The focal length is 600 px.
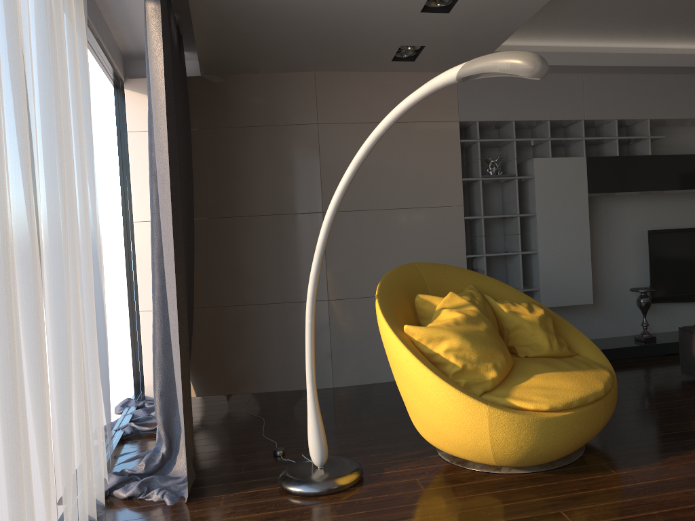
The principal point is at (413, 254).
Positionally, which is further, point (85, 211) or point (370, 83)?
point (370, 83)

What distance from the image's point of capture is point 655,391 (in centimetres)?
413

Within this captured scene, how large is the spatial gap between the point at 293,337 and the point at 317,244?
2.11m

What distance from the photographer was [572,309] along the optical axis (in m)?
5.59

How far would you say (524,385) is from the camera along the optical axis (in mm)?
2853

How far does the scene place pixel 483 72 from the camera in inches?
82.2

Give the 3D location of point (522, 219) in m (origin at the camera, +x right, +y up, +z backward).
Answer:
(0.99, 0.32, -5.39)

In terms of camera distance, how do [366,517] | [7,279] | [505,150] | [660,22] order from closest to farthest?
1. [7,279]
2. [366,517]
3. [660,22]
4. [505,150]

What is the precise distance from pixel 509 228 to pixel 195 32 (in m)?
2.93

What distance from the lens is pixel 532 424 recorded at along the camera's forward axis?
8.42 ft

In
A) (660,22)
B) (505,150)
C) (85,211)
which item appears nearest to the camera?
(85,211)

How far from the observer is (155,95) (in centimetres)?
274

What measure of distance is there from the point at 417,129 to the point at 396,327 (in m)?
2.45

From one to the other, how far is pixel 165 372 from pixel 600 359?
2.39 meters

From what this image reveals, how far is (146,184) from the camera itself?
4628 mm

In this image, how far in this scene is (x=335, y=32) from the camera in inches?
152

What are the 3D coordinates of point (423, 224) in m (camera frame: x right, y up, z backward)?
(0.09, 0.25, -4.88)

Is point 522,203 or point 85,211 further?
point 522,203

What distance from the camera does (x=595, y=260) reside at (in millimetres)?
5634

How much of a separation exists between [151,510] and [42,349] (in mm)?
1150

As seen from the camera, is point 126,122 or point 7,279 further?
point 126,122

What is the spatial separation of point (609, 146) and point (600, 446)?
307cm

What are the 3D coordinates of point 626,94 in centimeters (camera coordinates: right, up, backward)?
(188, 141, -526)
